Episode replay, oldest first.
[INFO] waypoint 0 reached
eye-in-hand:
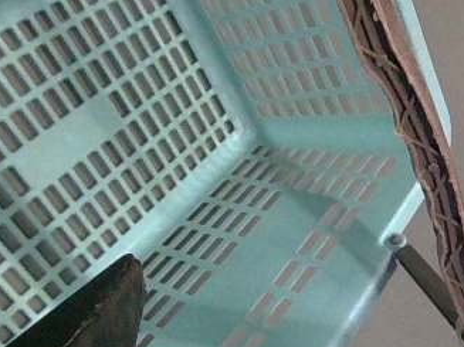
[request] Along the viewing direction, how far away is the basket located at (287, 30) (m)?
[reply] 0.451
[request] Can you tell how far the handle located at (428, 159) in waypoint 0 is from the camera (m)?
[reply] 0.201
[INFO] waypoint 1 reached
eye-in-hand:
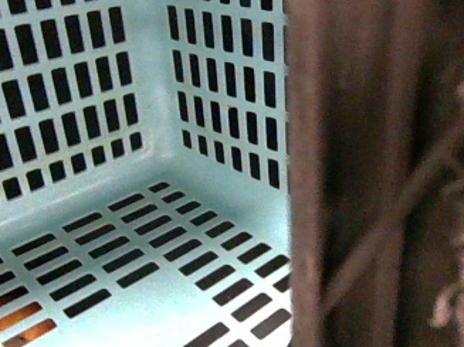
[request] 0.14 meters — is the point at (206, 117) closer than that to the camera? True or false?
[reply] false
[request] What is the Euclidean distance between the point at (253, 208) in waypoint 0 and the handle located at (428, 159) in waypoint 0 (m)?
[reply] 0.280
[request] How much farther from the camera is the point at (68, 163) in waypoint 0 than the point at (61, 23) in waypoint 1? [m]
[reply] 0.121
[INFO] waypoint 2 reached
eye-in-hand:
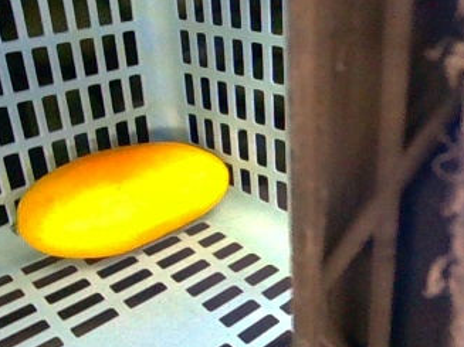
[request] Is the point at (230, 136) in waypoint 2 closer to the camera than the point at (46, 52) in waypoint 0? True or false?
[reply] true
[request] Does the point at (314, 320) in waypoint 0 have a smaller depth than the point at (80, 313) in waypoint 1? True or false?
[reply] false
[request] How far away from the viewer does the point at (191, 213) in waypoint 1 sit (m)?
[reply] 0.347
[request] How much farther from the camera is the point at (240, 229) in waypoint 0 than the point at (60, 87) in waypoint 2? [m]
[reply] 0.133
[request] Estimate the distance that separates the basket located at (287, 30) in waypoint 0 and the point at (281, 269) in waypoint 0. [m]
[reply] 0.190
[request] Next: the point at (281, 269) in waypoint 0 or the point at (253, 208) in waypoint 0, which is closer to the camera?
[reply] point at (281, 269) in waypoint 0
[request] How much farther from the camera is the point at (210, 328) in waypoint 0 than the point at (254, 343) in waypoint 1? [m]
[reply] 0.117
